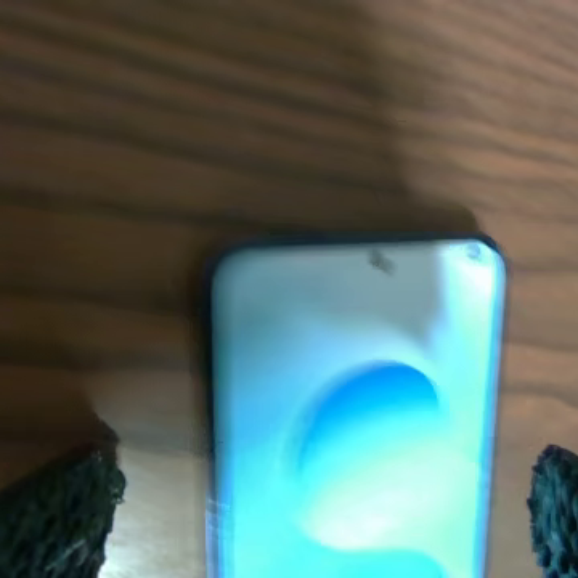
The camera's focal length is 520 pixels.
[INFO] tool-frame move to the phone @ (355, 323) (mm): 7 right, 20 up, 22 forward
